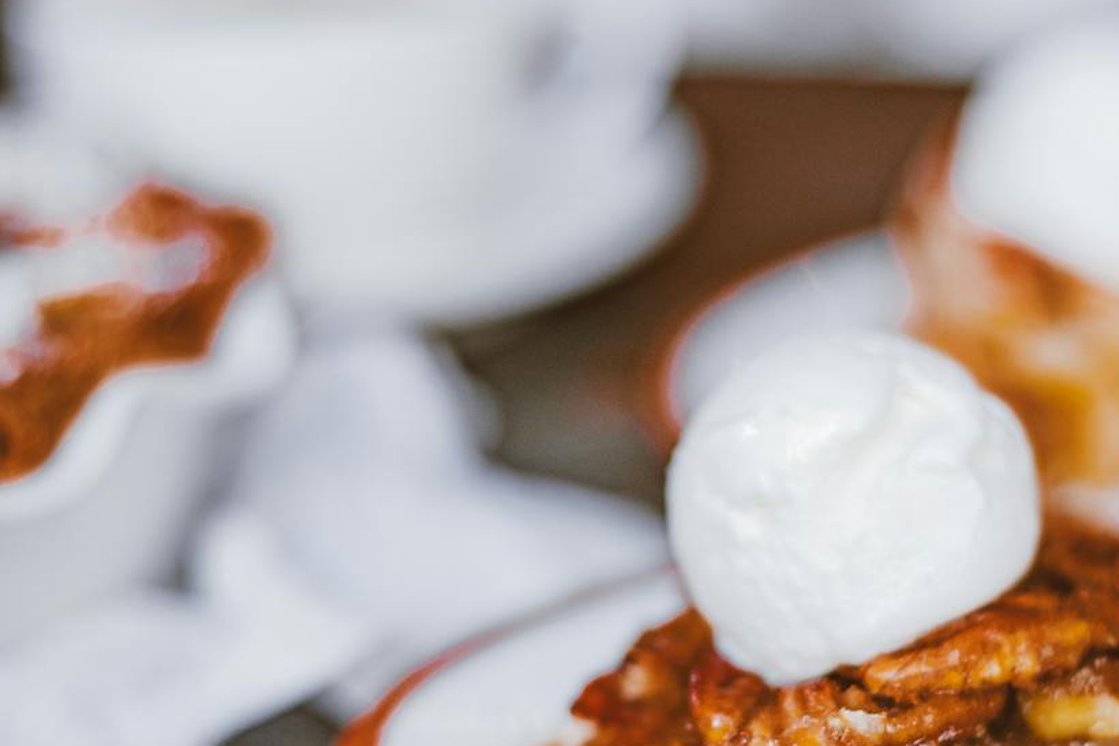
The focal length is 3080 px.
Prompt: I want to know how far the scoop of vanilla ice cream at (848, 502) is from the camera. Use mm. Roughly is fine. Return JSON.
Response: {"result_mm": 421}

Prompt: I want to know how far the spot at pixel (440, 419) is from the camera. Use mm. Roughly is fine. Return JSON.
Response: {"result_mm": 578}

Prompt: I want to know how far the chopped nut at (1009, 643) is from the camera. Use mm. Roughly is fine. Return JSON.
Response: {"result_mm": 420}

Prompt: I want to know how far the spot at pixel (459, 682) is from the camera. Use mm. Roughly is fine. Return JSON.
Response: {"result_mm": 462}

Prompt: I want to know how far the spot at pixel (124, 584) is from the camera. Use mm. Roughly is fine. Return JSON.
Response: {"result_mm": 516}

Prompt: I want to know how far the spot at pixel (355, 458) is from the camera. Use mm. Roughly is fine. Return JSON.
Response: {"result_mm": 573}

